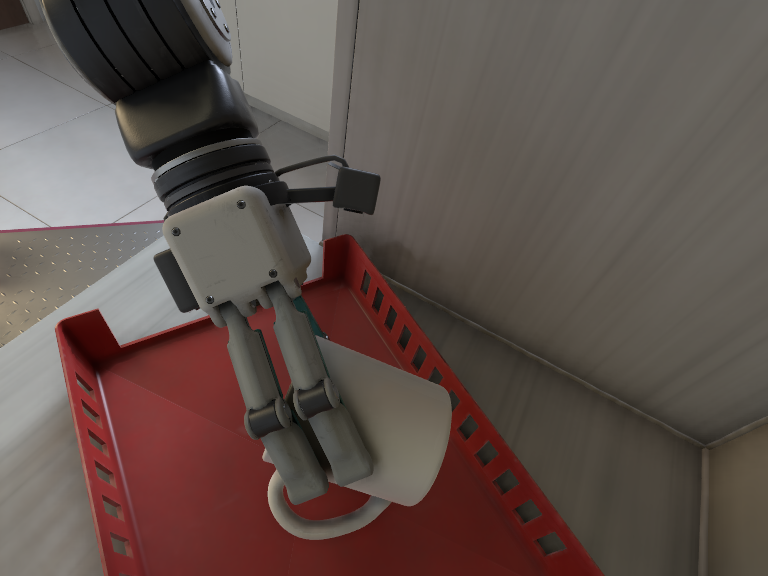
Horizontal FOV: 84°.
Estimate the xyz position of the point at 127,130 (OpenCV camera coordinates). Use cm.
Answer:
(-12.9, -7.9, 21.4)

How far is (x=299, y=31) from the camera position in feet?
5.311

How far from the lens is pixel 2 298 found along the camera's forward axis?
3.115ft

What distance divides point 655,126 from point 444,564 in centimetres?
33.2

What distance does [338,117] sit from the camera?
0.380 m

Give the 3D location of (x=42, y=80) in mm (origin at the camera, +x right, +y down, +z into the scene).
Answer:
(-1526, -927, 1903)

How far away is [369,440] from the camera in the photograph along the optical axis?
9.11 inches

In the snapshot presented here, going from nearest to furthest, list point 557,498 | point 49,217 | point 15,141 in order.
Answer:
point 557,498
point 49,217
point 15,141

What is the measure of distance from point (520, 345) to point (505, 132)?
22.8 centimetres

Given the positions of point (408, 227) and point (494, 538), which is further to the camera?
point (408, 227)

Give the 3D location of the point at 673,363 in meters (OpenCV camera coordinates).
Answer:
(0.251, 0.065, 0.369)

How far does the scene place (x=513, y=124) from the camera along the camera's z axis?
0.306 meters

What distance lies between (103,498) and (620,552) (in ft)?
1.258

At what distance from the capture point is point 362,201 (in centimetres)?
23.5

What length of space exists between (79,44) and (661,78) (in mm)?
307

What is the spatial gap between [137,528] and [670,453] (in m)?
0.456

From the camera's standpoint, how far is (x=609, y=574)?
1.083 feet

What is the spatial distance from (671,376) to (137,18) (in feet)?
1.507

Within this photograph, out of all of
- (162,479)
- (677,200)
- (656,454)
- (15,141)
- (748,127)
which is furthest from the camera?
(15,141)

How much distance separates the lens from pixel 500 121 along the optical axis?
30.9 centimetres

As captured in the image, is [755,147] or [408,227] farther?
[408,227]

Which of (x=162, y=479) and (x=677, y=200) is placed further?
(x=162, y=479)

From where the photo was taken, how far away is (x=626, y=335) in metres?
0.375
